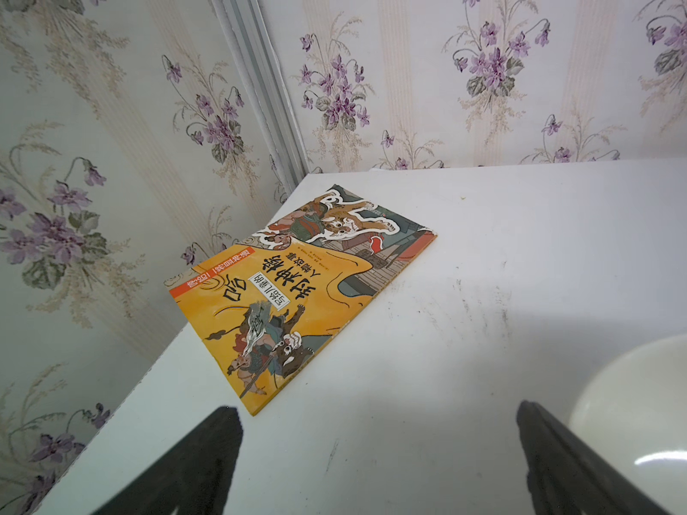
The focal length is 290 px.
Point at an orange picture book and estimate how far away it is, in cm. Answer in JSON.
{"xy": [271, 297], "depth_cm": 27.5}
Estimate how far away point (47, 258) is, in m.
0.232
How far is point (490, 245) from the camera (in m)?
0.295
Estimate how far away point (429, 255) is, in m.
0.300
